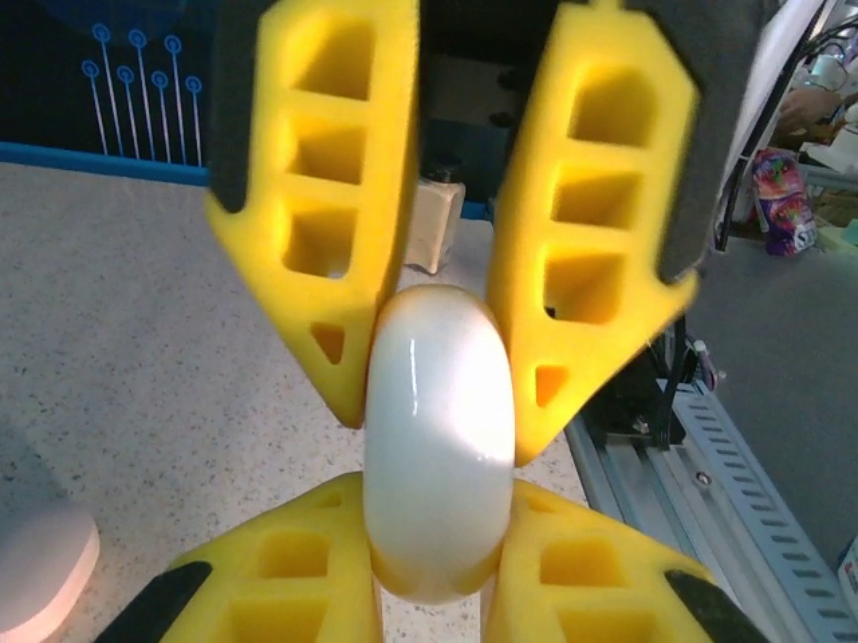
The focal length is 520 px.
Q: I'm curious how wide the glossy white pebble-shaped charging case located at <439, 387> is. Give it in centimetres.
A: 1.8 cm.
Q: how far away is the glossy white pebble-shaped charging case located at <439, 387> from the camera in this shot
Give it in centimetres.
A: 6.2 cm.
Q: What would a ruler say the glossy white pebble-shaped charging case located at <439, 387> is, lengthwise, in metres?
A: 0.042 m.
